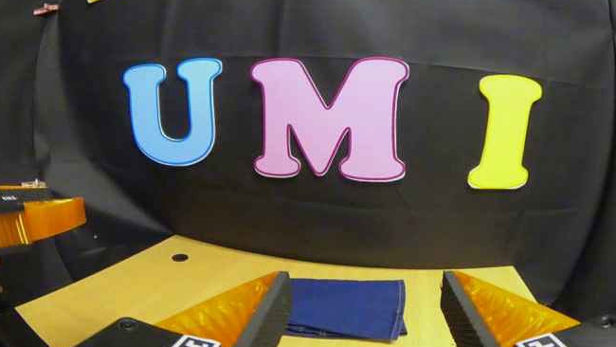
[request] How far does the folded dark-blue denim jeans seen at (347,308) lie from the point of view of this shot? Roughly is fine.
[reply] 24 in
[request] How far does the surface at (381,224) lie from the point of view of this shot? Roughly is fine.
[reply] 29 in
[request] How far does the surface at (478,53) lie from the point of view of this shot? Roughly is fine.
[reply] 22 in
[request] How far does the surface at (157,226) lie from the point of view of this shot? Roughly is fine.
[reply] 40 in
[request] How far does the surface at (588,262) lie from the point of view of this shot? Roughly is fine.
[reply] 22 in
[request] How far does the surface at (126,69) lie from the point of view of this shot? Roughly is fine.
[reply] 31 in
